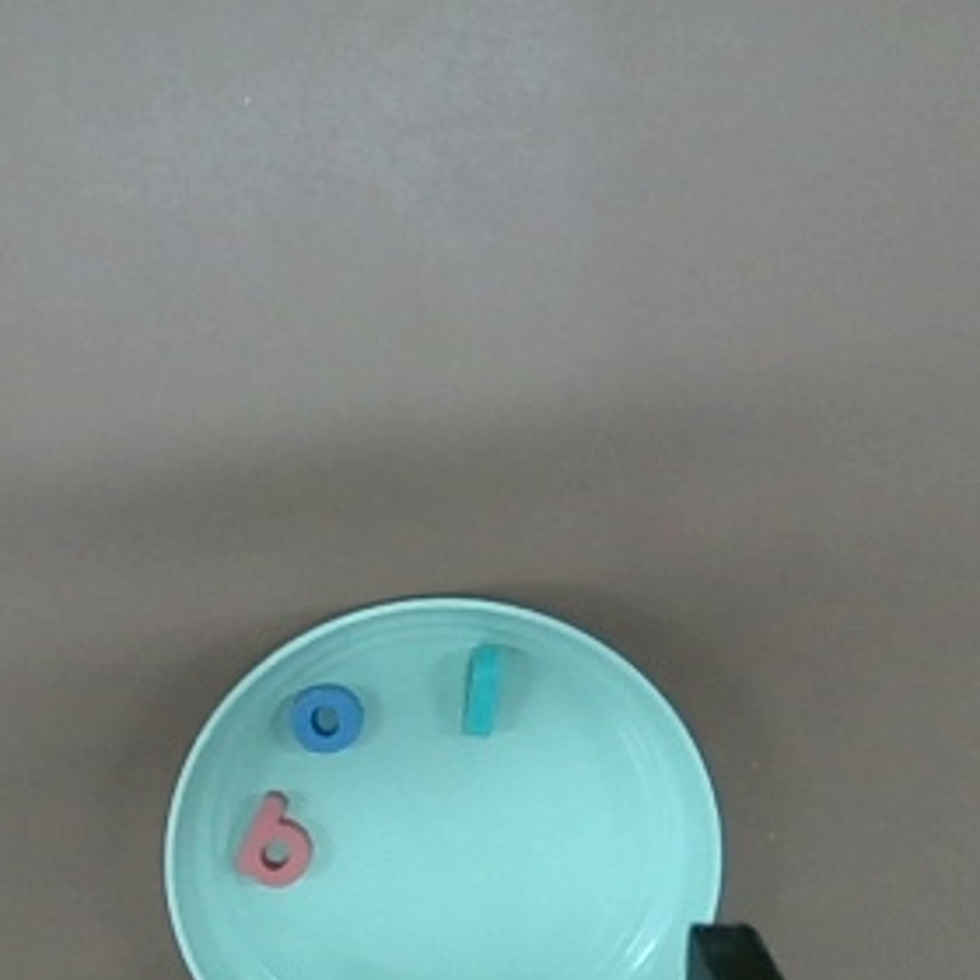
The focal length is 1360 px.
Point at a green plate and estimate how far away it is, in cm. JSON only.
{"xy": [470, 950], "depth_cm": 50.6}
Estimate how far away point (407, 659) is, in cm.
49.0
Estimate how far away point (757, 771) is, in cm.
50.3
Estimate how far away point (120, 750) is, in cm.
49.9
